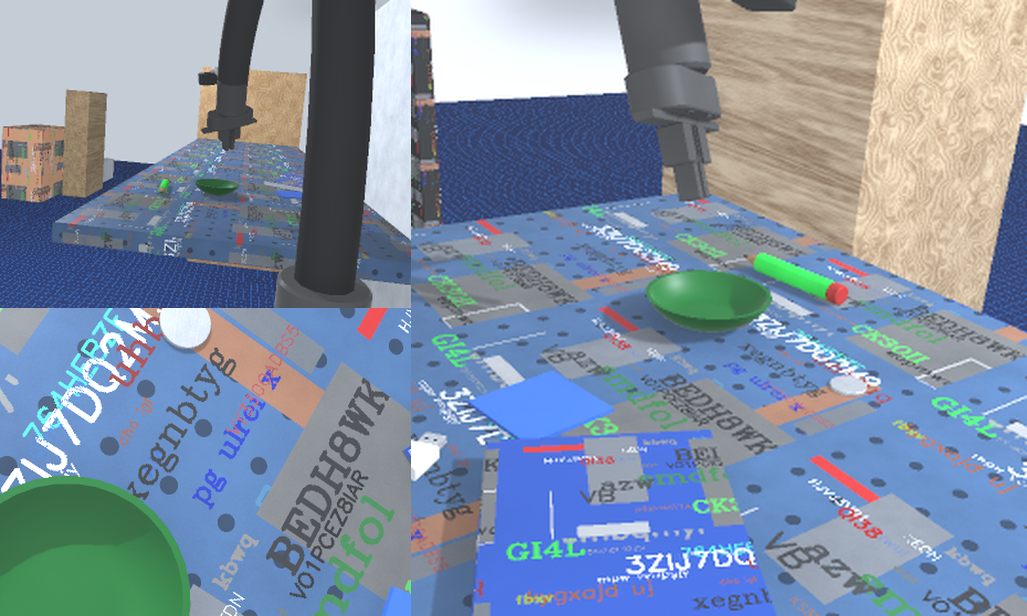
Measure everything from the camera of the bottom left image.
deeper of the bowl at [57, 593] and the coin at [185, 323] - the coin
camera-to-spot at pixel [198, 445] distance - 24 cm
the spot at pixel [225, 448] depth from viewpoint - 24 cm
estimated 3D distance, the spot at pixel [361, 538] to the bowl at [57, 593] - 14 cm
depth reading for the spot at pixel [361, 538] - 26 cm
